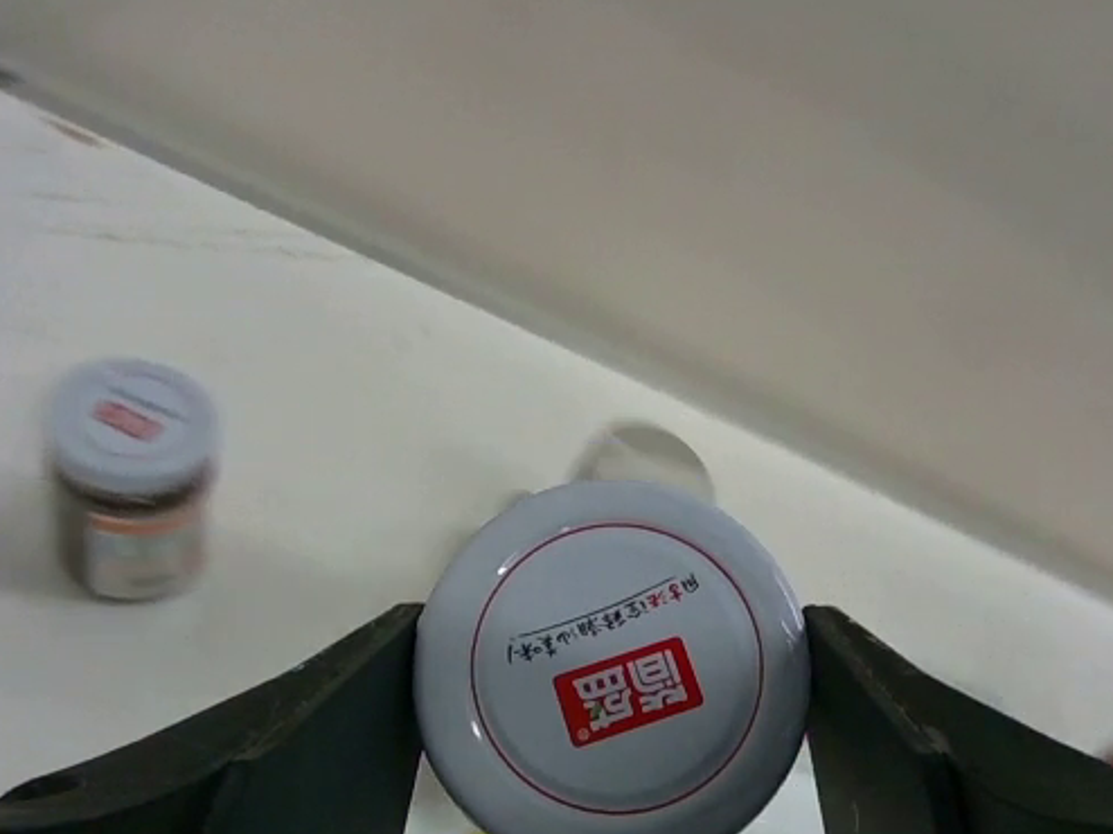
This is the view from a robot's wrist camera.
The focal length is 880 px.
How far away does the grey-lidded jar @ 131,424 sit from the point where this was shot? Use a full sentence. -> The distance between the lens and the grey-lidded jar @ 131,424 is 34.1cm.
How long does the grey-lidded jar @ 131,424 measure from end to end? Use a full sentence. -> Along its longest axis, the grey-lidded jar @ 131,424 measures 10.5cm.
